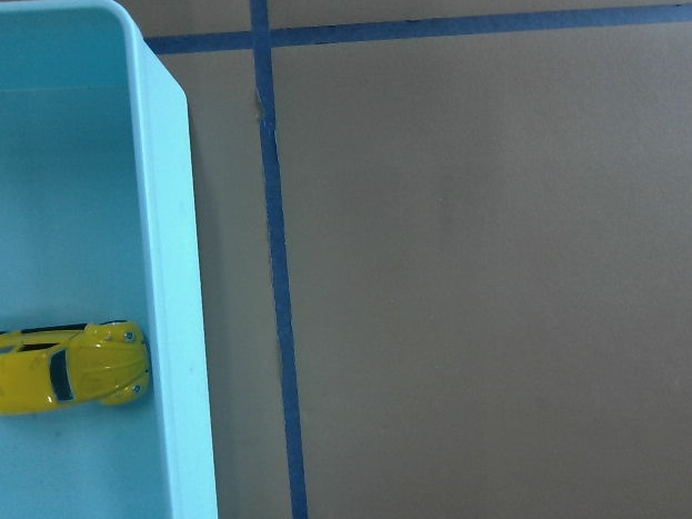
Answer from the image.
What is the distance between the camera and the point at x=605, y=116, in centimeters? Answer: 31 cm.
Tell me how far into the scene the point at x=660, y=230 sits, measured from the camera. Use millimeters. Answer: 323 mm.
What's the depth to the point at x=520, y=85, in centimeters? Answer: 31 cm.
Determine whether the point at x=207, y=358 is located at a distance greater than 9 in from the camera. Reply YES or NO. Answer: YES.
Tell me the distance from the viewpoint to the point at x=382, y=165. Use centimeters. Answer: 31 cm.
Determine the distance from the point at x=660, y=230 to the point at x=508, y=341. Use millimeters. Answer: 118 mm.
